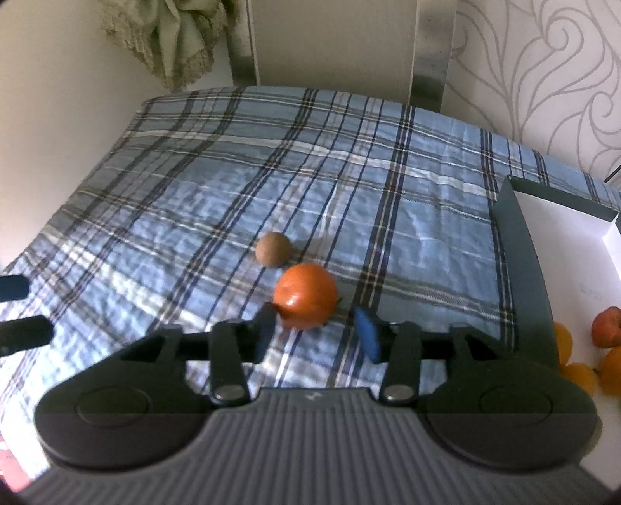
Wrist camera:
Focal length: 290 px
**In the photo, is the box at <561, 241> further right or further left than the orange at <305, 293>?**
right

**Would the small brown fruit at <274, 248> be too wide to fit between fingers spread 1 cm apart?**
yes

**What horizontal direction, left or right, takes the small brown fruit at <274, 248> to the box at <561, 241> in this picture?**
right

